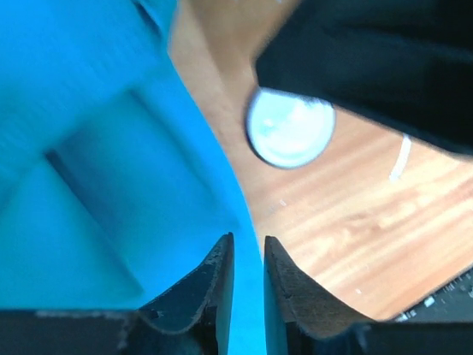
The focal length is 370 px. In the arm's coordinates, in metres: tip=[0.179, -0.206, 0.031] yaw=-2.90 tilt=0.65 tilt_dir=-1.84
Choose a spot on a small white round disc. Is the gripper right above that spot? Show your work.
Small white round disc: pixel (292, 121)
Where the gripper would land: (234, 225)
Offset right in the picture ≈ 0.028 m
Offset up in the picture ≈ 0.044 m
Picture right, in the arm's axes = (cos(yaw), sin(yaw)) = (cos(-2.90), sin(-2.90)) = (-0.971, -0.239)
Picture up, in the arm's axes = (-sin(yaw), cos(yaw)) = (0.239, -0.971)
Move = offset right × picture right + offset up × picture up = 0.028 × (-0.971, -0.239) + 0.044 × (0.239, -0.971) = (-0.017, -0.049) m
New position = tip + move = (0.179, -0.206) + (-0.017, -0.049) = (0.162, -0.255) m
Distance to move = √((-0.017)² + (-0.049)²) = 0.052 m
Lined up (within 0.02 m)? 0.052 ≥ 0.02, so no
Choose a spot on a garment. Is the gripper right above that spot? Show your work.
Garment: pixel (35, 93)
Where the gripper would land: (234, 225)
Offset right in the picture ≈ -0.068 m
Offset up in the picture ≈ 0.059 m
Picture right, in the arm's axes = (cos(yaw), sin(yaw)) = (cos(-2.90), sin(-2.90)) = (-0.971, -0.239)
Picture up, in the arm's axes = (-sin(yaw), cos(yaw)) = (0.239, -0.971)
Move = offset right × picture right + offset up × picture up = -0.068 × (-0.971, -0.239) + 0.059 × (0.239, -0.971) = (0.080, -0.041) m
New position = tip + move = (0.179, -0.206) + (0.080, -0.041) = (0.259, -0.247) m
Distance to move = √(0.080² + (-0.041)²) = 0.090 m
Lined up (within 0.02 m)? 0.090 ≥ 0.02, so no
